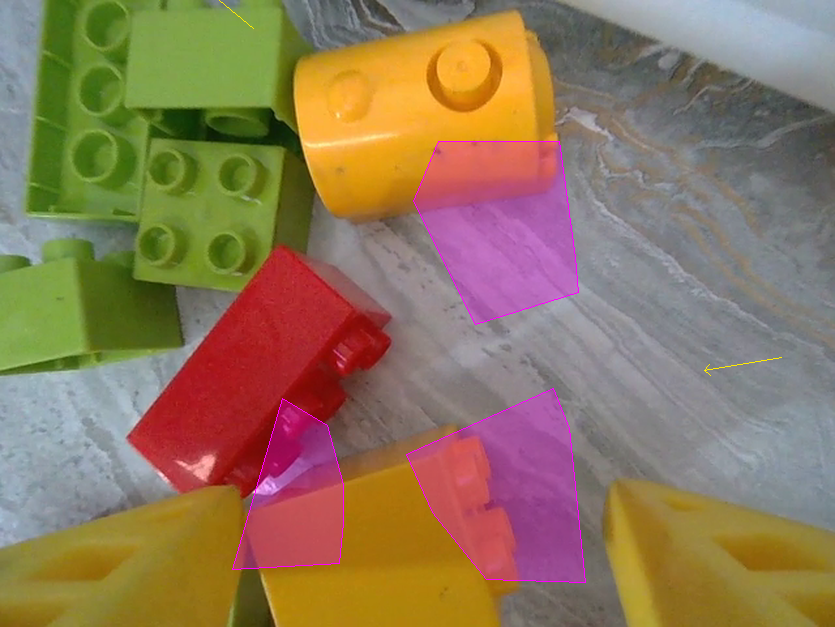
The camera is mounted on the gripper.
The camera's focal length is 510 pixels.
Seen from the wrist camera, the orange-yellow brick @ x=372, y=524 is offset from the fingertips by 0.4 inches left.
